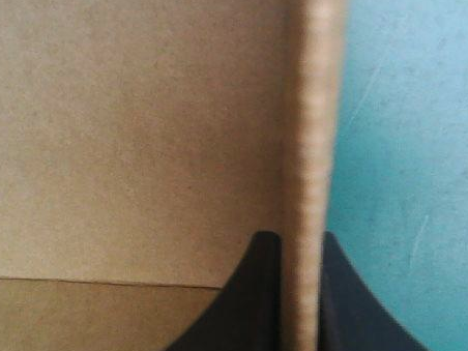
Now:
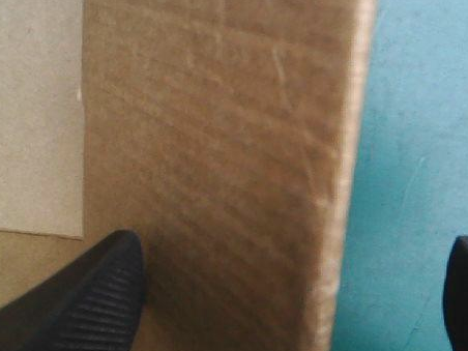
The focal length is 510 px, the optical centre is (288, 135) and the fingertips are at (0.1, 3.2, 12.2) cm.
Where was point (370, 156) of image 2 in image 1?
[372, 217]
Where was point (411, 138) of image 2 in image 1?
[413, 196]
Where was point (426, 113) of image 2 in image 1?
[427, 170]
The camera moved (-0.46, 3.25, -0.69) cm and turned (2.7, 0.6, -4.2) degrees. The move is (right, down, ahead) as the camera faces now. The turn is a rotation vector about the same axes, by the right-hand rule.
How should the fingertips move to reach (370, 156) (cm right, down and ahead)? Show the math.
In image 1: (372, 217)
Lens distortion: small
Corrected for the turn = (372, 217) rotated by (-2.7, -0.6, 4.2) degrees = (360, 247)
Disparity in y = 247 - 156 = 91 px
Pixels from centre = 247 - 135 = 112 px
Depth = (focal length * move down - pixels from centre * move ahead) / disparity = (510 * 3.25 - 112 * (-0.69)) / 91 = (1657.5 - (-77.28)) / 91 = 1734.78 / 91 = 19.1 cm
Right of the camera = (x - centre x) * depth / focal length = (370 - 288) * 19.1 / 510 = 3.1 cm
Down from the camera = (y - centre y) * depth / focal length = (156 - 135) * 19.1 / 510 = 0.8 cm
Offset = (right, down, depth) - fingertips = (3.1, 0.8, 19.1) - (0.1, 3.2, 12.2) = (3.0, -2.4, 6.9) cm
Between the fingers? no
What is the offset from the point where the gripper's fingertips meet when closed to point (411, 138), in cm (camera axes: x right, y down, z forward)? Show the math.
In image 1: (413, 196)
Lens distortion: small
Corrected for the turn = (413, 196) rotated by (-2.7, -0.6, 4.2) degrees = (403, 229)
Disparity in y = 229 - 138 = 91 px
Pixels from centre = 229 - 135 = 94 px
Depth = (focal length * move down - pixels from centre * move ahead) / disparity = (510 * 3.25 - 94 * (-0.69)) / 91 = (1657.5 - (-64.86)) / 91 = 1722.36 / 91 = 18.9 cm
Right of the camera = (x - centre x) * depth / focal length = (411 - 288) * 18.9 / 510 = 4.6 cm
Down from the camera = (y - centre y) * depth / focal length = (138 - 135) * 18.9 / 510 = 0.1 cm
Offset = (right, down, depth) - fingertips = (4.6, 0.1, 18.9) - (0.1, 3.2, 12.2) = (4.5, -3.1, 6.7) cm
Between the fingers? no
